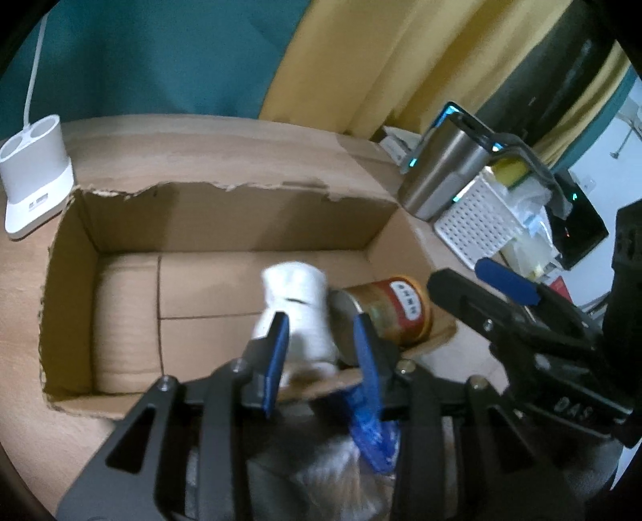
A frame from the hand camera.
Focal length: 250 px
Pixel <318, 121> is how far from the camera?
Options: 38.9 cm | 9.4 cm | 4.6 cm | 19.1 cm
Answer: 38.9 cm
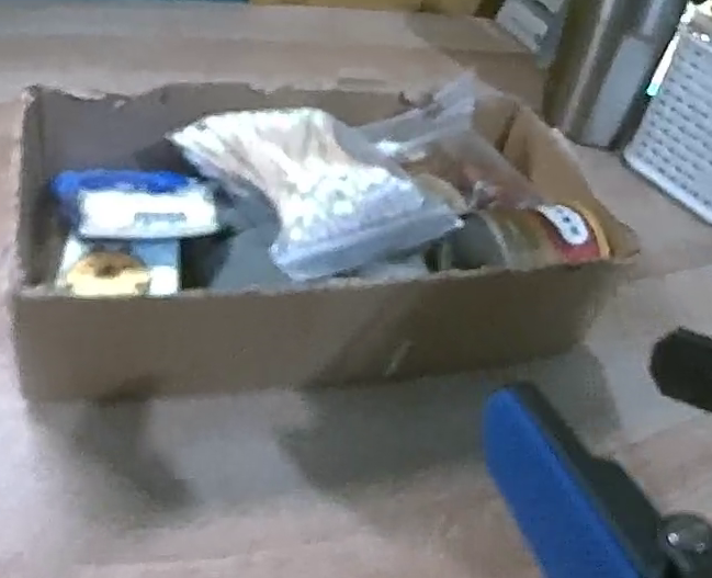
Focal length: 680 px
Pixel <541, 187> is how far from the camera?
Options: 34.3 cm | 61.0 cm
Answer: 34.3 cm
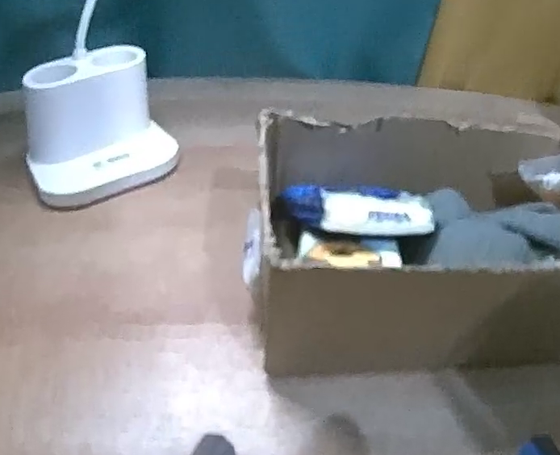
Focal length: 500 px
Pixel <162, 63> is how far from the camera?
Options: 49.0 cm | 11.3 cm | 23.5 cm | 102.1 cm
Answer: 49.0 cm
